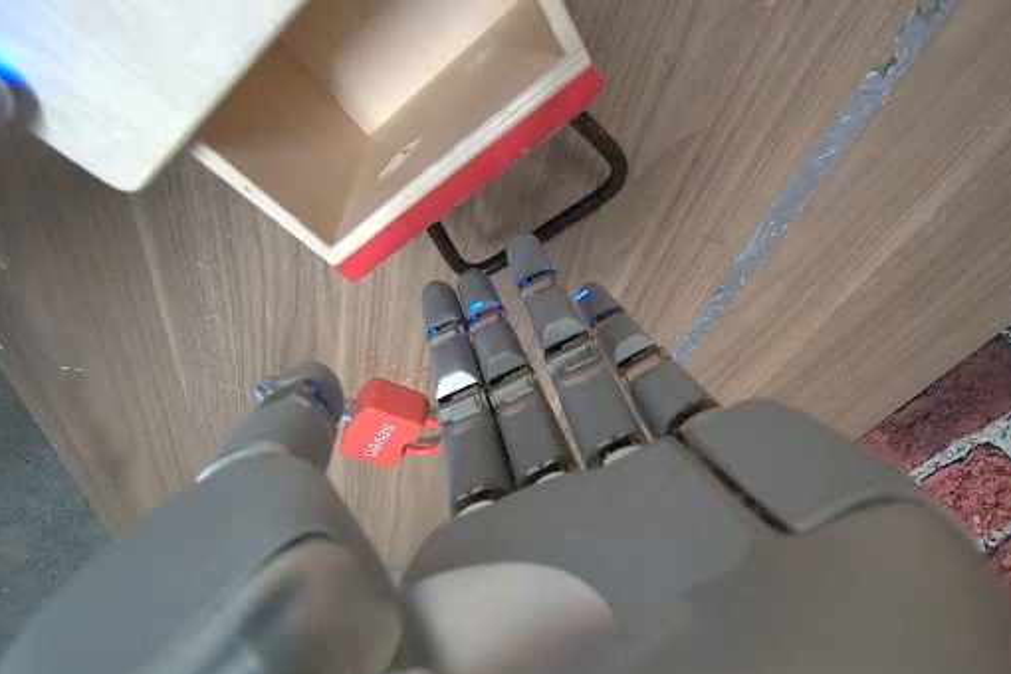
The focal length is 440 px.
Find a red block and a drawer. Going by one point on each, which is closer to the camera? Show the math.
Red block: pixel (387, 429), depth ≈ 33.5 cm
Drawer: pixel (391, 104), depth ≈ 21.4 cm
Depths: 21.4 < 33.5
Closer to the camera: drawer
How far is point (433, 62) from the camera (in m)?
0.204
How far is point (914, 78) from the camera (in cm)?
23.3
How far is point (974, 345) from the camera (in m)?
0.387
